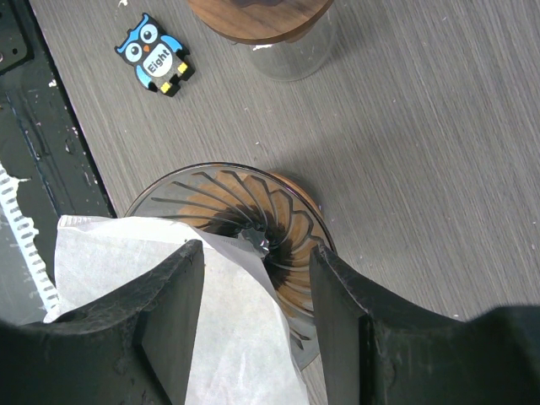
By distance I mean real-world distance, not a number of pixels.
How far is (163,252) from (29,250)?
1.208ft

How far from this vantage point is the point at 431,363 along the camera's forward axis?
0.049 metres

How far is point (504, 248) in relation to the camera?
33.1 centimetres

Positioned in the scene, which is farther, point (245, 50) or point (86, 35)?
point (86, 35)

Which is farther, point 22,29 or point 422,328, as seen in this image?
point 22,29

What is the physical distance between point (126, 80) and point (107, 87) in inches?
0.92

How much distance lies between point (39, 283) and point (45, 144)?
161 millimetres

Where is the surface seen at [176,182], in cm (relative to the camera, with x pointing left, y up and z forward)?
(4.3, 0.9, 16.9)

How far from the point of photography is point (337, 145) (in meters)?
0.345

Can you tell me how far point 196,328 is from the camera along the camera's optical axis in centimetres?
12.9

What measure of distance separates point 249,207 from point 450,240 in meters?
0.245

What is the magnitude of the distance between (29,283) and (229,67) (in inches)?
13.26

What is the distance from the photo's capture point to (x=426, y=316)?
7.5cm

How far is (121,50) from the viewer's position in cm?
35.1

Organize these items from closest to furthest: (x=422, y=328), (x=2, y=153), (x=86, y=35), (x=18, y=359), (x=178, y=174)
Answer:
(x=18, y=359) < (x=422, y=328) < (x=178, y=174) < (x=86, y=35) < (x=2, y=153)

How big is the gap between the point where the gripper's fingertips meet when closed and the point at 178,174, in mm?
52

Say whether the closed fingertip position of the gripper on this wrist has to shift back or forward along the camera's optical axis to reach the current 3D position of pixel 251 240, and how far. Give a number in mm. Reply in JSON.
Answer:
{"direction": "forward", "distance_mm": 29}

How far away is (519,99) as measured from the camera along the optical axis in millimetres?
316

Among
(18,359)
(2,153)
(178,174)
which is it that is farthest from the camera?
(2,153)

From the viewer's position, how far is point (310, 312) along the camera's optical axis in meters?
0.168

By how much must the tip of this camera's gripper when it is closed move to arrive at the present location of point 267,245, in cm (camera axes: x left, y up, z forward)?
(-0.5, -0.1, 2.7)

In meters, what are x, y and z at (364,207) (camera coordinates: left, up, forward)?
(-0.090, -0.005, 0.348)

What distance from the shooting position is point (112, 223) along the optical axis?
14.3 centimetres

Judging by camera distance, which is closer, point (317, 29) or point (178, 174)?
point (178, 174)

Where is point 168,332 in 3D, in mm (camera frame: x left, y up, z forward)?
(26, -33, 92)

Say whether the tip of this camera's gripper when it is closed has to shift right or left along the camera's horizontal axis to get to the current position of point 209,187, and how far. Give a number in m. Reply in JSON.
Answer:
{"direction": "left", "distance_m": 0.022}

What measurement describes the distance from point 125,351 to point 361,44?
0.335 m
